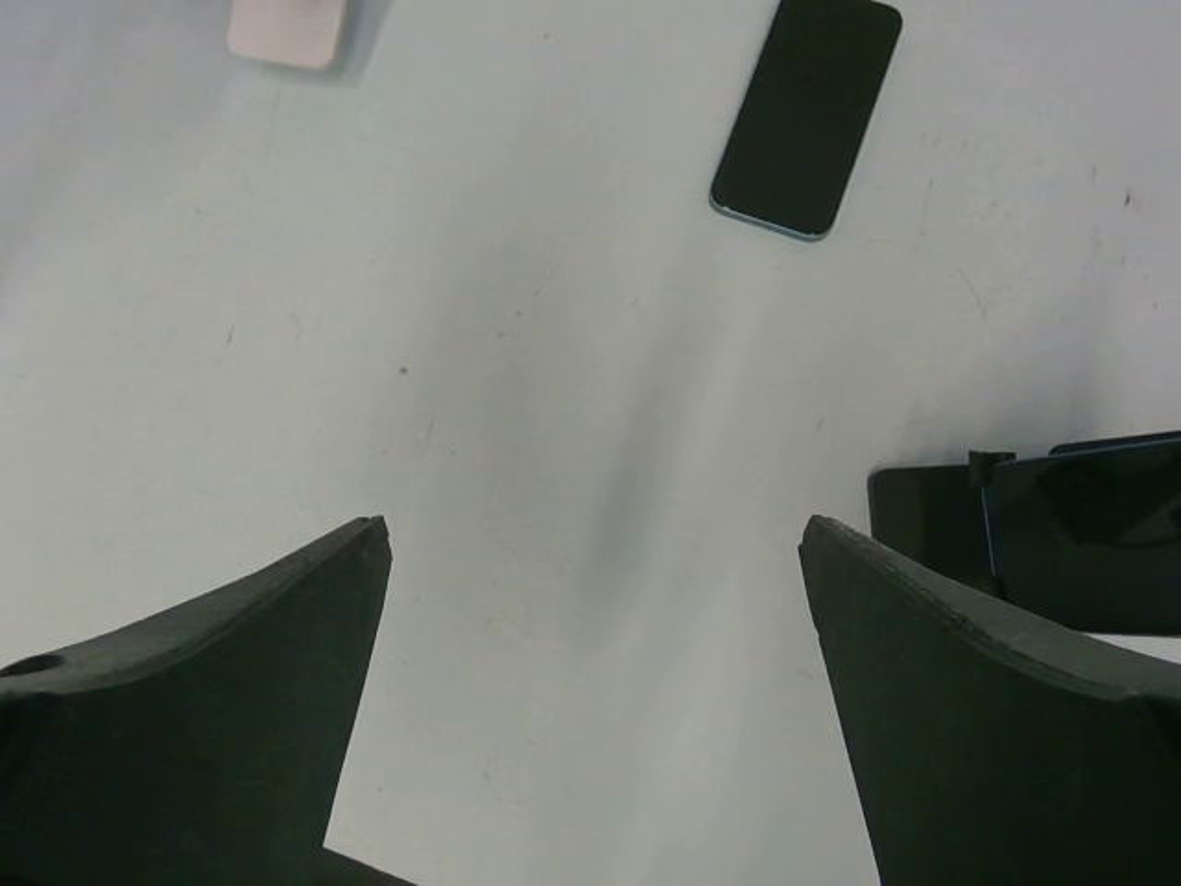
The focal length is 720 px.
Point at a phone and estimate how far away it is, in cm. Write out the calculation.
Pixel: (801, 124)
Opposite edges: (747, 89), (866, 130)
Size in pixels = √((866 − 747)² + (130 − 89)²) = 126 px
True size ≈ 7.0 cm
Depth = focal length × true size ÷ size in pixels = 720 × 7.0 ÷ 126 = 40.0 cm
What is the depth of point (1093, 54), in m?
0.400
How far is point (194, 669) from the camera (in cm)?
7.9
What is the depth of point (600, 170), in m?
0.411
